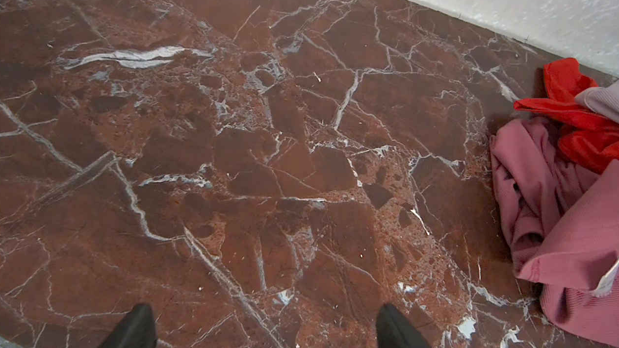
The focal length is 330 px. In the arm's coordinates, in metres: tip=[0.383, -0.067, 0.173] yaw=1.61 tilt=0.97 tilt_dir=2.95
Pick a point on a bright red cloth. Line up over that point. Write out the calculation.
Bright red cloth: pixel (597, 140)
Where the gripper would land: (195, 320)
Offset right in the image: about 0.378 m
Offset up in the image: about 0.145 m
Image right, in the arm's axes = (cos(yaw), sin(yaw)) = (cos(1.61), sin(1.61)) = (-0.039, 0.999)
Image up, in the arm's axes = (-sin(yaw), cos(yaw)) = (-0.999, -0.039)
Move = offset right * image right + offset up * image up = 0.378 * (-0.039, 0.999) + 0.145 * (-0.999, -0.039) = (-0.160, 0.372) m
Target = tip + move = (0.383, -0.067) + (-0.160, 0.372) = (0.223, 0.305) m
Length of the move = sqrt((-0.160)^2 + 0.372^2) = 0.405 m
Lined up already (within 0.02 m)? 0.405 >= 0.02, so no
